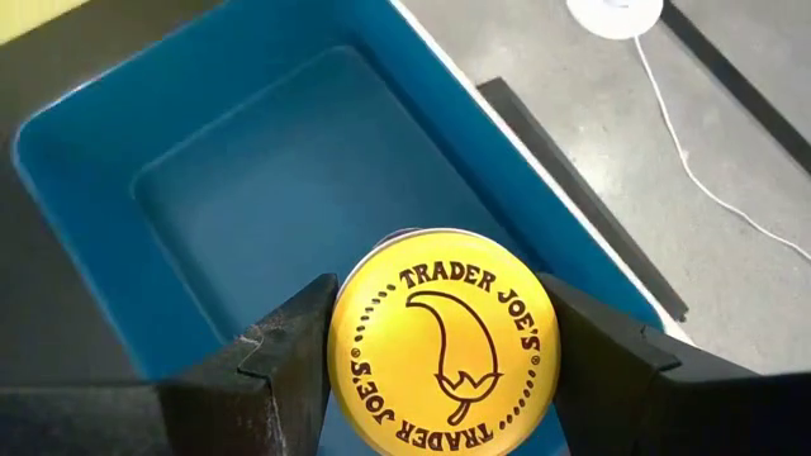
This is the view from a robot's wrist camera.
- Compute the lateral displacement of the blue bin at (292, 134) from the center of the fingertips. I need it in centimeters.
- 8.0 centimeters left, roughly.
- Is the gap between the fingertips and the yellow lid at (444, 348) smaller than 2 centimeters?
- no
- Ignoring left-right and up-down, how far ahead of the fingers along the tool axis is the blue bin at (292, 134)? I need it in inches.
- About 6.5 inches along the axis.
